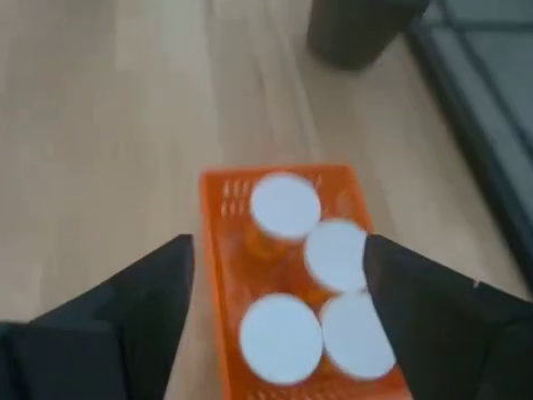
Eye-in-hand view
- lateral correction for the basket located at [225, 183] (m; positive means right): -0.02
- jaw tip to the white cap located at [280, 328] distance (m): 0.09
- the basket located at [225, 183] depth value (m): 0.25
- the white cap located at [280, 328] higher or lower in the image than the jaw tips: lower
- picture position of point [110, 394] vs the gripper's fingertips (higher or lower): lower
